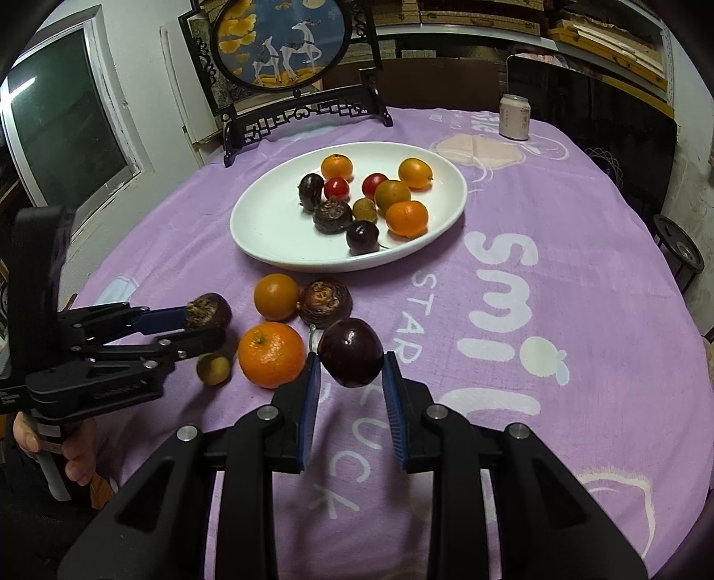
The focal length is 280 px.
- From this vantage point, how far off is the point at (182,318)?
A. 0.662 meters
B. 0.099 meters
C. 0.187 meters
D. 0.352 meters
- C
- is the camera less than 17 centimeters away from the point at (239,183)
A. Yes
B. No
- B
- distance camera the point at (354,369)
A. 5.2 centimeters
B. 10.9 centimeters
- B
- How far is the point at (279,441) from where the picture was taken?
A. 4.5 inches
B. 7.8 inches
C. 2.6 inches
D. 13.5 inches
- C
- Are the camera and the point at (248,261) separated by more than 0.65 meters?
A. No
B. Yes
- A
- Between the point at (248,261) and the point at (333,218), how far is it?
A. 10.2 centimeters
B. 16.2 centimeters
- A
